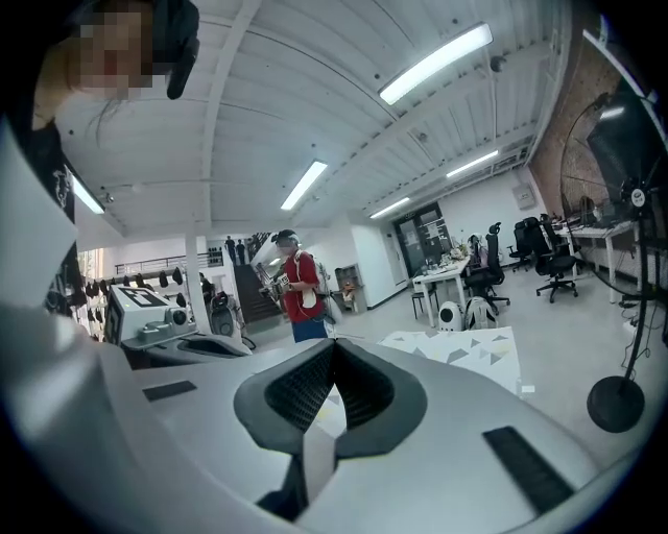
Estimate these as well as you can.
Is pixel <228, 218> nearer the camera than pixel <386, 282>, or is it the reverse?
[A] pixel <386, 282> [B] pixel <228, 218>
[B]
From the camera, how far is pixel <317, 116>?
[A] 8.4 feet [B] 14.6 feet [C] 4.8 feet [D] 25.4 feet
[C]
Say which is nearer to the lens: pixel <388, 191> or pixel <373, 226>.
[A] pixel <373, 226> [B] pixel <388, 191>
[B]
Looking at this photo, what's the depth of pixel <283, 198>?
[A] 6.5 feet [B] 4.0 feet [C] 2.5 feet [D] 10.4 feet
[D]
Please verify whether the lens is less than 5 feet from pixel <445, 350>.
[A] No [B] Yes
[B]
So how far is pixel <283, 198> from pixel <228, 218>?
[A] 1.0 feet [B] 4.7 feet [C] 2.1 feet
[B]
